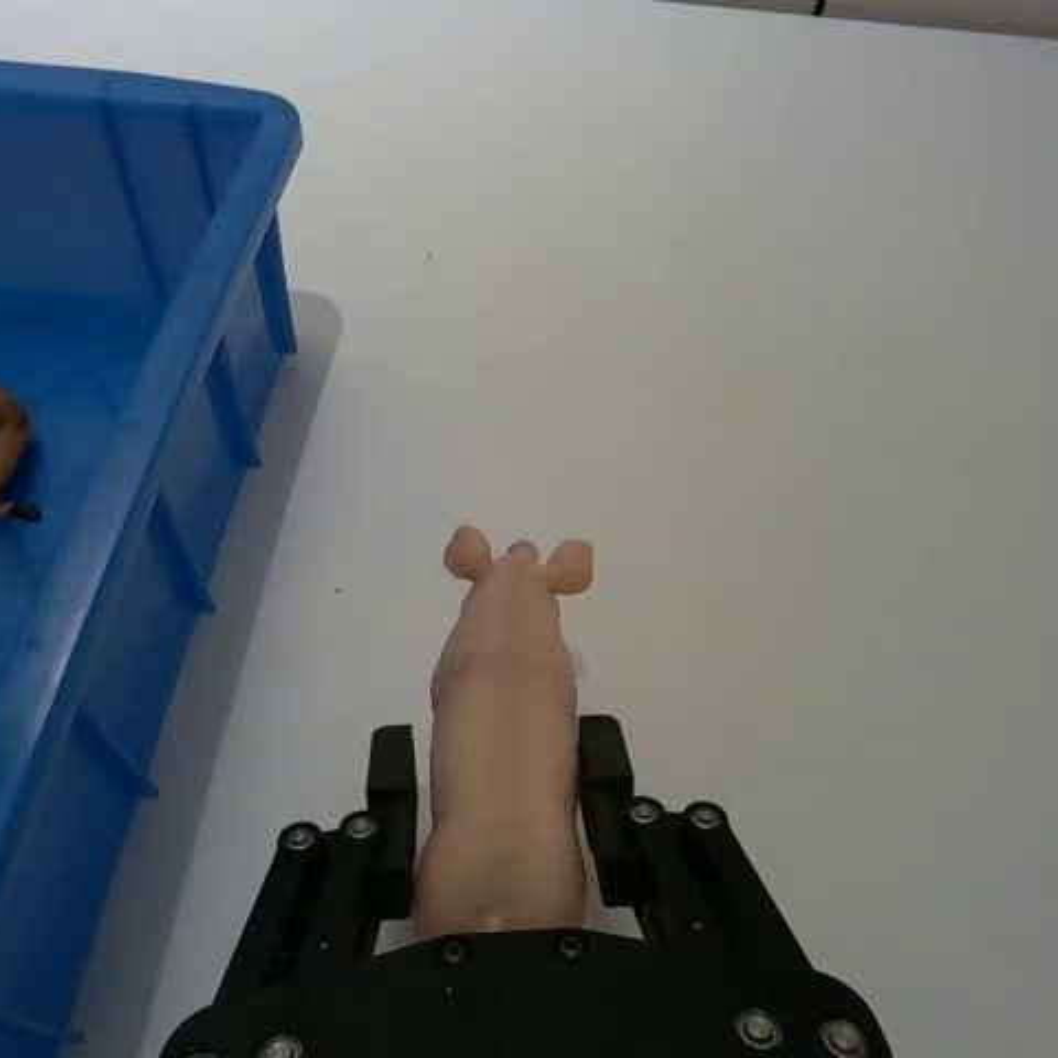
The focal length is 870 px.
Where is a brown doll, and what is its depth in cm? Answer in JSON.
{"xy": [503, 860], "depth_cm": 14.4}
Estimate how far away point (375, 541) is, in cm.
23.7
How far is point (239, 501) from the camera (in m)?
0.24
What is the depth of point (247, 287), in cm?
22.8
